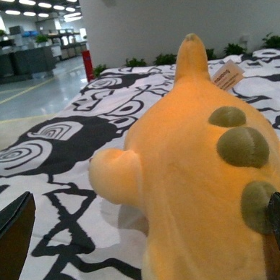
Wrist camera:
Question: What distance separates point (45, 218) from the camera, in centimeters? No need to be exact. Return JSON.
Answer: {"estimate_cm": 29}

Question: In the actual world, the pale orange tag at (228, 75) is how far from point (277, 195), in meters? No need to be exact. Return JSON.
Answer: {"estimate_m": 0.21}

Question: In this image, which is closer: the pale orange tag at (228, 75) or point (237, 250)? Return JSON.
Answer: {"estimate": "point (237, 250)"}

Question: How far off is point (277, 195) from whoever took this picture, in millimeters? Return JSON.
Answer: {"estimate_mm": 101}

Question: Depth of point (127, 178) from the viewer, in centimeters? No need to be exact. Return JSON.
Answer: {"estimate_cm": 21}

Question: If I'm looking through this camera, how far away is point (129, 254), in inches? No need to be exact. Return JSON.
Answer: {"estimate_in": 9}

